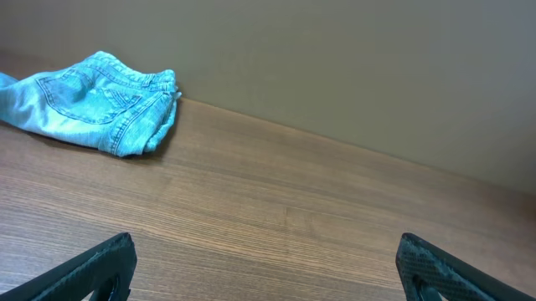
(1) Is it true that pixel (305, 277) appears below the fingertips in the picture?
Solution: Yes.
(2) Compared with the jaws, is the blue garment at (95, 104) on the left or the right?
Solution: Left, I think.
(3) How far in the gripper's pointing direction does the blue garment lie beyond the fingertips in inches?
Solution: 13.5 inches ahead.
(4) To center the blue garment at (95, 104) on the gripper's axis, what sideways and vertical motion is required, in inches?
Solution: Shift 10.8 inches left and 1.9 inches down.
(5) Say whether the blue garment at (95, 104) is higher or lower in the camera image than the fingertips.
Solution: In the camera image, the blue garment at (95, 104) appears higher than the fingertips.
